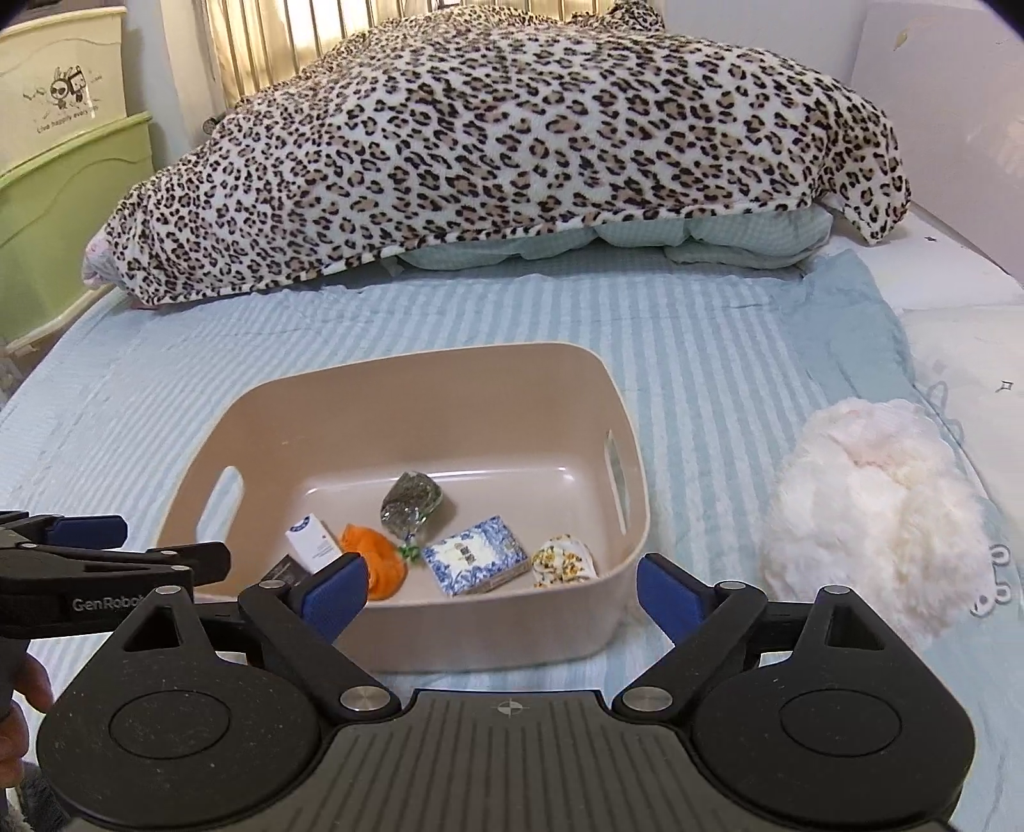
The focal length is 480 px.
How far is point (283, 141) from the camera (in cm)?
58.0
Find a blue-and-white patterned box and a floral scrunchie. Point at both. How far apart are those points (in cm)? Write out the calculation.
Blue-and-white patterned box: at (477, 554), depth ≈ 32.7 cm
Floral scrunchie: at (564, 560), depth ≈ 31.6 cm
Difference in the image plane ≈ 5.9 cm
Depth difference = 32.7 − 31.6 = 1.1 cm
Distance = √(difference in the image plane² + depth difference²) = √(5.9² + 1.1²) = 6.0 cm
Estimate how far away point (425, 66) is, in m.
0.517
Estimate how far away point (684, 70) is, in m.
0.448
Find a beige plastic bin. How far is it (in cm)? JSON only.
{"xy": [448, 365], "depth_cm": 35.3}
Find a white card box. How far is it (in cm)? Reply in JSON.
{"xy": [312, 536], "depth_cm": 36.2}
